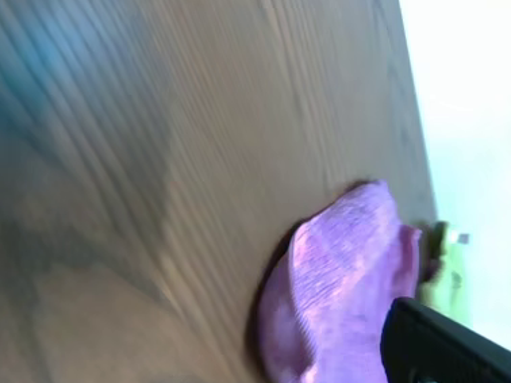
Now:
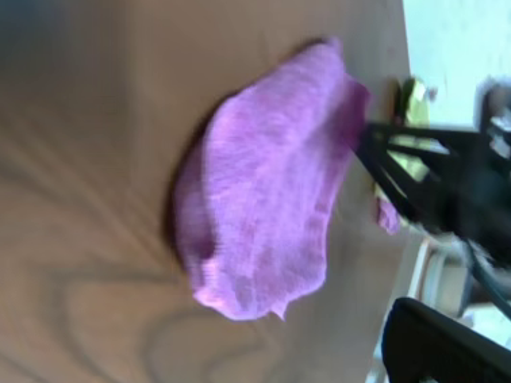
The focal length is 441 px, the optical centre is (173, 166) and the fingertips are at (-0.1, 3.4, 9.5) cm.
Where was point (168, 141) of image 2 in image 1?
[254, 262]
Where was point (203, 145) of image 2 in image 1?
[285, 265]
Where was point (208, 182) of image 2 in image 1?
[294, 299]
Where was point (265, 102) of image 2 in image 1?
[333, 229]
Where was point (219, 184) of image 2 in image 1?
[301, 304]
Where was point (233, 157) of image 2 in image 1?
[310, 279]
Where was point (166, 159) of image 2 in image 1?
[251, 279]
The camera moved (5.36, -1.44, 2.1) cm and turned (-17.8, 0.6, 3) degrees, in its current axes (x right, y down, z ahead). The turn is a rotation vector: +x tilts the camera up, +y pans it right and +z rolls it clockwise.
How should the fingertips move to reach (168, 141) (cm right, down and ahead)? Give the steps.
Same point in image 1: (254, 262)
Lens distortion: small
With the camera's turn undone = (254, 262) rotated by (17.8, -0.6, -3) degrees = (249, 119)
Shift in x = 249 - 168 = 81 px
Pixels from centre = 249 - 173 = 76 px
Depth = (focal length * move right - pixels from centre * move ahead) / shift = (441 * 5.36 - 76 * 2.1) / 81 = (2363.76 - 159.6) / 81 = 2204.16 / 81 = 27.2 cm
Right of the camera = (x - centre x) * depth / focal length = (168 - 173) * 27.2 / 441 = -0.3 cm
Down from the camera = (y - centre y) * depth / focal length = (141 - 166) * 27.2 / 441 = -1.5 cm
From the fingertips = (right, down, depth) - fingertips = (-0.3, -1.5, 27.2) - (-0.1, 3.4, 9.5) = (-0.2, -4.9, 17.7) cm
Between the fingers? no
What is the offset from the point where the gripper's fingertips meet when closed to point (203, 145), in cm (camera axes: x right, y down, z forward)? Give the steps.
Same point in image 1: (285, 265)
Lens distortion: small
With the camera's turn undone = (285, 265) rotated by (17.8, -0.6, -3) degrees = (279, 121)
Shift in x = 279 - 203 = 76 px
Pixels from centre = 279 - 173 = 106 px
Depth = (focal length * move right - pixels from centre * move ahead) / shift = (441 * 5.36 - 106 * 2.1) / 76 = (2363.76 - 222.6) / 76 = 2141.16 / 76 = 28.2 cm
Right of the camera = (x - centre x) * depth / focal length = (203 - 173) * 28.2 / 441 = 1.9 cm
Down from the camera = (y - centre y) * depth / focal length = (145 - 166) * 28.2 / 441 = -1.3 cm
From the fingertips = (right, down, depth) - fingertips = (1.9, -1.3, 28.2) - (-0.1, 3.4, 9.5) = (2.0, -4.7, 18.7) cm
Between the fingers? no
